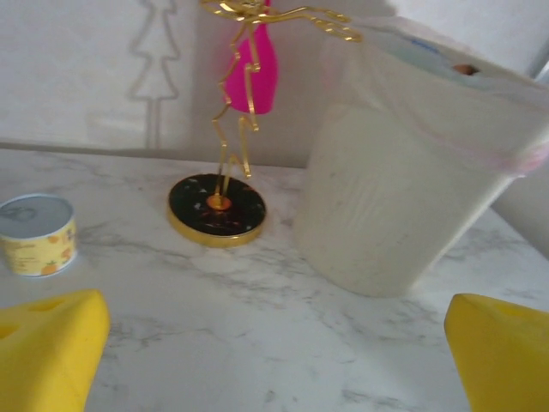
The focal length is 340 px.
Prompt: I need to know which is nearer the camera, the spot at pixel (x=344, y=400) or the spot at pixel (x=274, y=45). Answer in JSON.
Response: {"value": "spot at pixel (x=344, y=400)"}

Prompt: Am I right that the spot at pixel (x=199, y=173) is closer to the camera than the spot at pixel (x=277, y=270), or not? Answer in JSON.
Response: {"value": false}

Prompt: Is the spot at pixel (x=23, y=24) in excess of 10 inches from the lens? Answer in JSON.
Response: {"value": true}

Prompt: How far apart, point to point, are the spot at pixel (x=23, y=24) and the spot at pixel (x=298, y=367) (inches)? Answer in JSON.
Response: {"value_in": 22.3}

Prompt: What is the depth value of the spot at pixel (x=310, y=321) (inches)? Answer in JSON.
Response: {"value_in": 16.5}

Prompt: What's the depth to the spot at pixel (x=298, y=367) (inches)? Answer in JSON.
Response: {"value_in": 14.5}

